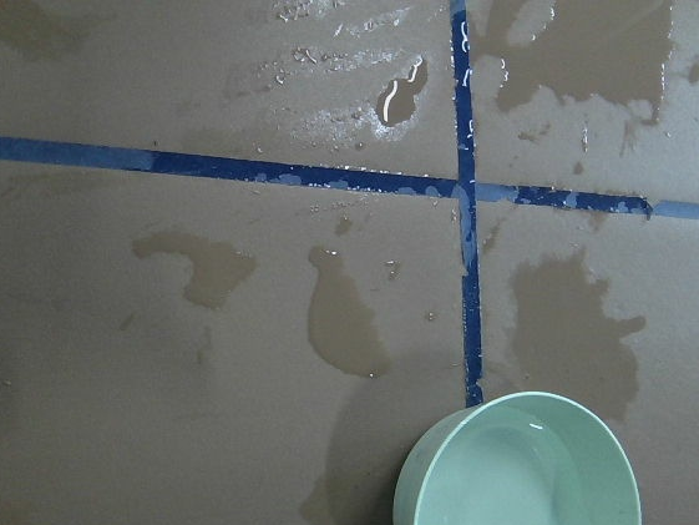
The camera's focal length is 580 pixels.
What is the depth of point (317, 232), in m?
0.277
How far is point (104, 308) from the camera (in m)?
0.244
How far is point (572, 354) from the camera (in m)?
0.319
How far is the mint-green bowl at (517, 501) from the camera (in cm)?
27.6
